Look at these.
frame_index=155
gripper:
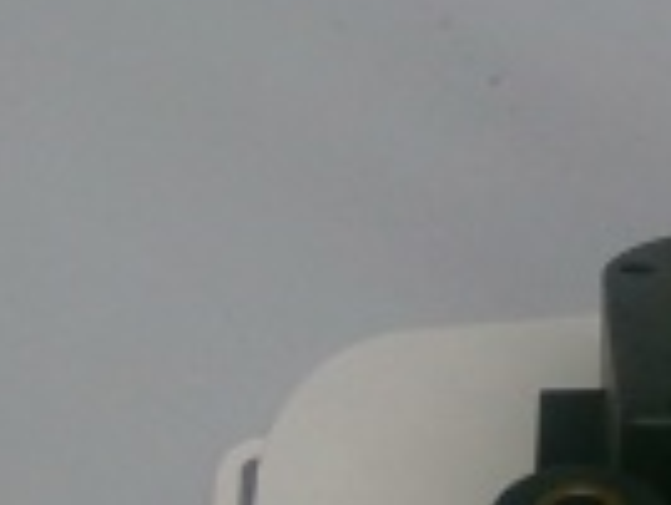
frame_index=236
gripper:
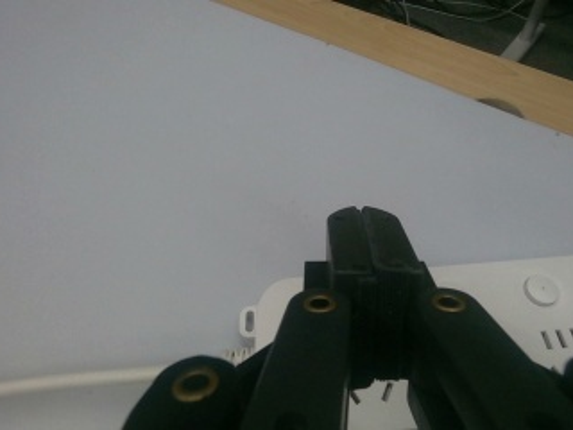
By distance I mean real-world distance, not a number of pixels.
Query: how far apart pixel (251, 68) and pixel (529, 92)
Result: Best guess: 0.235 m.
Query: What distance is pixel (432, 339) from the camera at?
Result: Maybe 0.063 m.
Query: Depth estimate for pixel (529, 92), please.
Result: 0.311 m from the camera.
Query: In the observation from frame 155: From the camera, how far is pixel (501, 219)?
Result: About 0.161 m.
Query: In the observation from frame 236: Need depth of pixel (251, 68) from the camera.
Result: 0.332 m from the camera.
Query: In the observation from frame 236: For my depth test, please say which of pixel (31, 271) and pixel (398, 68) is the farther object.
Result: I'd go with pixel (398, 68).
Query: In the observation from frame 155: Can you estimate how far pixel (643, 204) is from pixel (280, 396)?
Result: Roughly 0.059 m in a straight line.
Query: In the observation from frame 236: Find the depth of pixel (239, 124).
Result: Close to 0.293 m.
